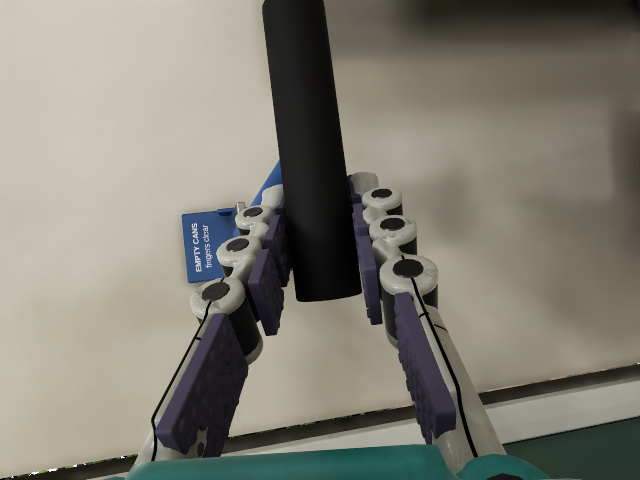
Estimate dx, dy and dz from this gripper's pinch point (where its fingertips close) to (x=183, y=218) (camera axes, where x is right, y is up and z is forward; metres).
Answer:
(-0.196, 0.023, 0.360)

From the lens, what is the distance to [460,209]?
0.570 metres

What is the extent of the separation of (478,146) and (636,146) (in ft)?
0.960

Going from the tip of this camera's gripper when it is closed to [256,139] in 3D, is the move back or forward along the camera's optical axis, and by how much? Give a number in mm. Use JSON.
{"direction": "forward", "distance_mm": 391}

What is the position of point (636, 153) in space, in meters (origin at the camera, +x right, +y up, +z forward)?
(0.548, 0.150, 0.617)

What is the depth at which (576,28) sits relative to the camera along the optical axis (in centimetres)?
62.5

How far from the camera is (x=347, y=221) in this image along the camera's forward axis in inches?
5.26

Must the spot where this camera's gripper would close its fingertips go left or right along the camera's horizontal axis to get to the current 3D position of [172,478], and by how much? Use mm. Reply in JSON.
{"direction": "left", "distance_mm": 21}

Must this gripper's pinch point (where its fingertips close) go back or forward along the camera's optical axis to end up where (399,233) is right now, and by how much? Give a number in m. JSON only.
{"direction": "back", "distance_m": 0.042}

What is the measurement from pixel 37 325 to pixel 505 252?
69.3 cm

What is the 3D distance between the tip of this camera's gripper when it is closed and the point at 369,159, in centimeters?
43.3

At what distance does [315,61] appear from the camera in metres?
0.134

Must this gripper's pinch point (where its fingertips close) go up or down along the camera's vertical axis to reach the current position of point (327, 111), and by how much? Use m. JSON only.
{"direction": "up", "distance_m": 0.040}

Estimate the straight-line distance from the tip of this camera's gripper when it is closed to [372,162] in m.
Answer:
0.433

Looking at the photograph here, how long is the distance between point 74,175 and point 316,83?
0.509 m

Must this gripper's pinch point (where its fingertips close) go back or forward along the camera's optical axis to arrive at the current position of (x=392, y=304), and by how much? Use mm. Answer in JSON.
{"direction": "back", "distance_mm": 57}

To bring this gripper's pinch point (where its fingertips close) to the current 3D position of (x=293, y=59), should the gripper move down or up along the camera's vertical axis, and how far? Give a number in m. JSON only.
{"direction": "up", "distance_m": 0.060}

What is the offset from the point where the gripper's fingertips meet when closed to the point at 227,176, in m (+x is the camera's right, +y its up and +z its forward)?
(-0.138, 0.086, 0.381)

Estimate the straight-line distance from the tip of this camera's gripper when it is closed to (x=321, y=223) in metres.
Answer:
0.021

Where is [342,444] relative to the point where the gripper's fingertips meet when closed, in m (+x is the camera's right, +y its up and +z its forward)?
(0.028, -0.271, 0.309)
